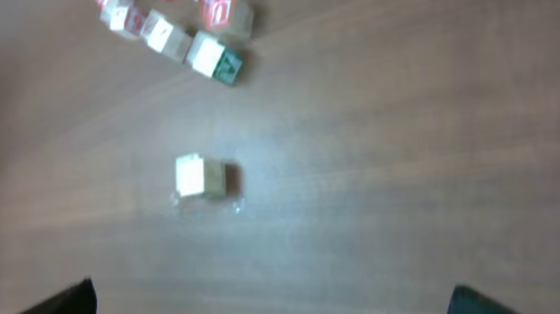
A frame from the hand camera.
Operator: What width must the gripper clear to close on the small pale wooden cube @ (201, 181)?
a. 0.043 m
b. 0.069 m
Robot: a.
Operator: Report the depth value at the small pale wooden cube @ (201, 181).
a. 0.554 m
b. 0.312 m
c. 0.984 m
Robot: b.
